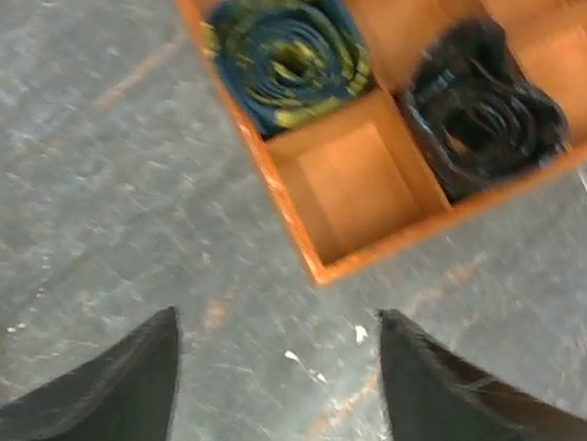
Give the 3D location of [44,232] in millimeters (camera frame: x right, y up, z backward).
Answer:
(-168, -9, -378)

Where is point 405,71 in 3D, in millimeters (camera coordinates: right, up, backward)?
(77, 102, -401)

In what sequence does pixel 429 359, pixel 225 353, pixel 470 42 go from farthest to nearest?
1. pixel 225 353
2. pixel 470 42
3. pixel 429 359

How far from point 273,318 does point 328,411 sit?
0.069 meters

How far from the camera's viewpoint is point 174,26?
41.2 centimetres

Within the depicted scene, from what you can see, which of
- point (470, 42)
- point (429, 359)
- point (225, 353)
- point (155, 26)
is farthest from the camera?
point (155, 26)

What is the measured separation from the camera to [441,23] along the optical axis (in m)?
0.411

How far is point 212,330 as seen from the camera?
1.201 ft

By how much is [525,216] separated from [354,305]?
13.2 centimetres

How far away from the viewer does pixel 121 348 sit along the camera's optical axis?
0.113 m

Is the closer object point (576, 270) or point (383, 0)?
point (576, 270)

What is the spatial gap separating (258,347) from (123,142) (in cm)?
16.8

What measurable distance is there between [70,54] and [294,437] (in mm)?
306

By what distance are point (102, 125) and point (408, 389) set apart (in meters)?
0.337

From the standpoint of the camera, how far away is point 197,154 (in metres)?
0.392

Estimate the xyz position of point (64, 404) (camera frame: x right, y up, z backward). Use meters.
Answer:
(-0.035, -0.028, -0.084)

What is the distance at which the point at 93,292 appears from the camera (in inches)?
14.56

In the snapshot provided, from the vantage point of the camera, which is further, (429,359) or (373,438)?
(373,438)

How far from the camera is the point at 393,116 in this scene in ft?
1.162

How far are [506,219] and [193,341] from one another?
0.739 ft

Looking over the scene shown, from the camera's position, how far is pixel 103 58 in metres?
0.406

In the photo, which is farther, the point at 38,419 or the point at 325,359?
the point at 325,359

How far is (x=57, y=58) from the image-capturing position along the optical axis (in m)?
0.405
